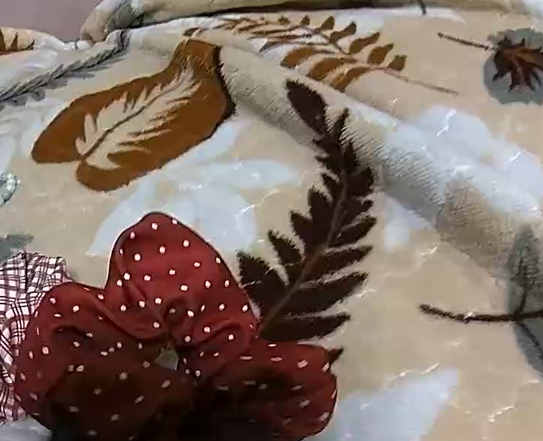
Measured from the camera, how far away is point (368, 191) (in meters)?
0.197

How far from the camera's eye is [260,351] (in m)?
0.118

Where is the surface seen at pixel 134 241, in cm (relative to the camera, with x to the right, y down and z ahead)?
(-3.8, 0.6, 12.5)

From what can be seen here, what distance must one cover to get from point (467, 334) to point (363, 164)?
0.275 ft

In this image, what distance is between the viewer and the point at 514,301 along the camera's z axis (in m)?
0.152

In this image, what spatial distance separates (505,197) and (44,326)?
0.512 feet

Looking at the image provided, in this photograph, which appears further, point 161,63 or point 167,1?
point 167,1

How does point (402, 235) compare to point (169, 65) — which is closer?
point (402, 235)

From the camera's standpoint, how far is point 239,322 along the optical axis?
0.398 feet

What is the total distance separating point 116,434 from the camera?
0.096 m

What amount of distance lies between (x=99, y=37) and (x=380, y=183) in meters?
0.372

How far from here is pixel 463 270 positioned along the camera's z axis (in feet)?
0.540

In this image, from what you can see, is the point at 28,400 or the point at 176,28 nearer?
the point at 28,400

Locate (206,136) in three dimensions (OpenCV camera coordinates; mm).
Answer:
(-33, -45, 241)

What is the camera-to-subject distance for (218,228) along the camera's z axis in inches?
7.63

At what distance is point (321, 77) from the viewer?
0.248 metres

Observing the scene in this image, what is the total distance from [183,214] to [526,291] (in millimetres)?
146

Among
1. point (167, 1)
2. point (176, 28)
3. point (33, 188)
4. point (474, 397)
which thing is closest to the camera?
point (474, 397)

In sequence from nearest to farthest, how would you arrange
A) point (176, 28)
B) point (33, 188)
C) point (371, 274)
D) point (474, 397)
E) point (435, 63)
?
point (474, 397), point (371, 274), point (33, 188), point (435, 63), point (176, 28)

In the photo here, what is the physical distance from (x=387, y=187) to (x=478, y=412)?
0.097m

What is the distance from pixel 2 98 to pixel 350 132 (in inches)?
11.86

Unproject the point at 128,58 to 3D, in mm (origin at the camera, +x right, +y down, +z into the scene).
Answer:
(-105, -133, 340)

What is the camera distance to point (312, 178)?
20.9 cm
